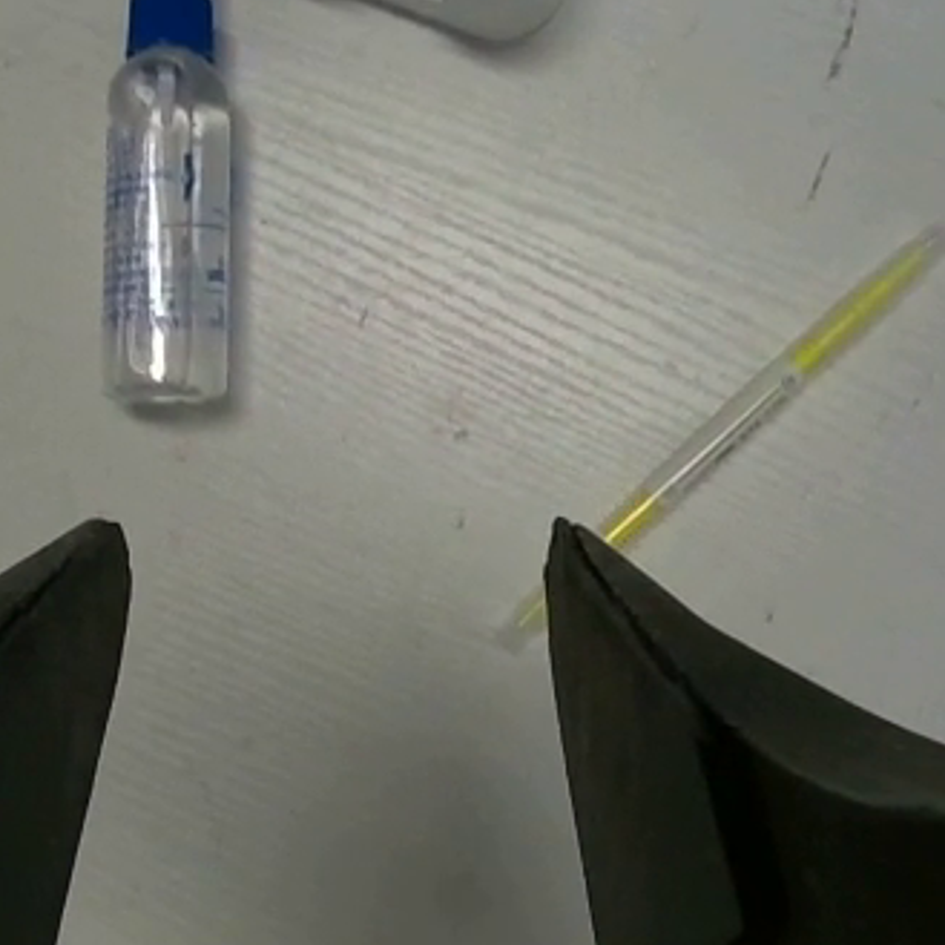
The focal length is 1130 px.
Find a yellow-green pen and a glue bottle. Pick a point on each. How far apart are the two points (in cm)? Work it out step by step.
Yellow-green pen: pixel (756, 409), depth ≈ 28.9 cm
Glue bottle: pixel (170, 251), depth ≈ 28.1 cm
Offset in the image plane ≈ 15.4 cm
Depth offset = 28.9 - 28.1 = 0.8 cm
Distance = √(offset in the image plane² + depth offset²) = √(15.4² + 0.8²) = 15.4 cm
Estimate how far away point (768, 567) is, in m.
0.287
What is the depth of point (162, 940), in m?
0.297
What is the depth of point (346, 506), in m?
0.300
